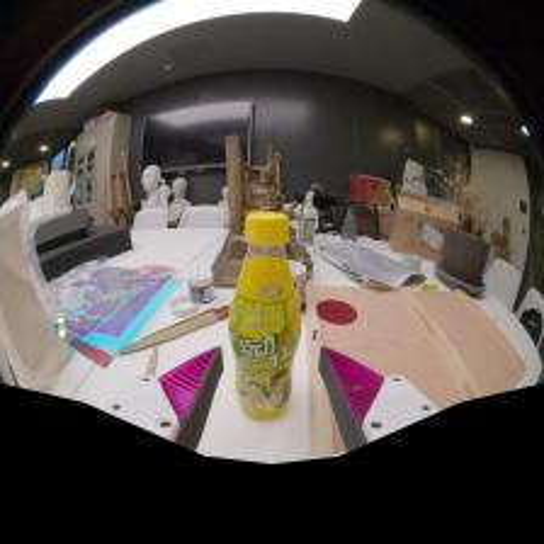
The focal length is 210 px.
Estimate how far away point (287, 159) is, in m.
2.27
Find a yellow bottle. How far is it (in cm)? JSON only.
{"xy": [265, 314], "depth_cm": 15.0}
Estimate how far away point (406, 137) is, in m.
2.05
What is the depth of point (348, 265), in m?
0.67
